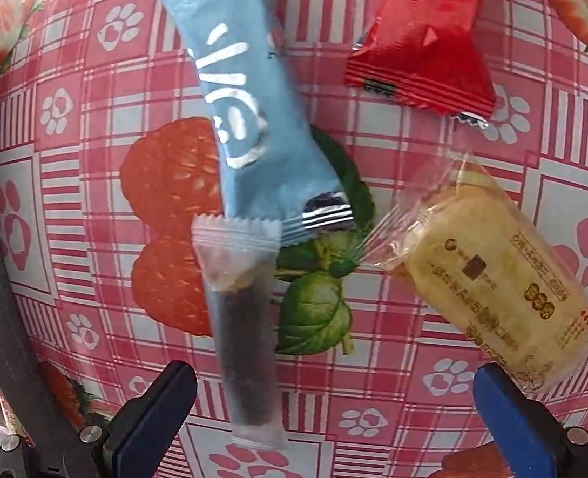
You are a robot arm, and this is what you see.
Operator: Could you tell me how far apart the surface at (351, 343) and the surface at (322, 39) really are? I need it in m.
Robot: About 0.095 m
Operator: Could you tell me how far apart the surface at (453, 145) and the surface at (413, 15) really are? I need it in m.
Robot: About 0.037 m
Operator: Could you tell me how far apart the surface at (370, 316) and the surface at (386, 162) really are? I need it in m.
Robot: About 0.049 m
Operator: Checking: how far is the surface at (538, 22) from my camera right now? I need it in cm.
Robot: About 6.2 cm
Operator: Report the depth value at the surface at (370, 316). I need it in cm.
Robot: About 10.4 cm
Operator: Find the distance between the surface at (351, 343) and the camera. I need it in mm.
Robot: About 108 mm
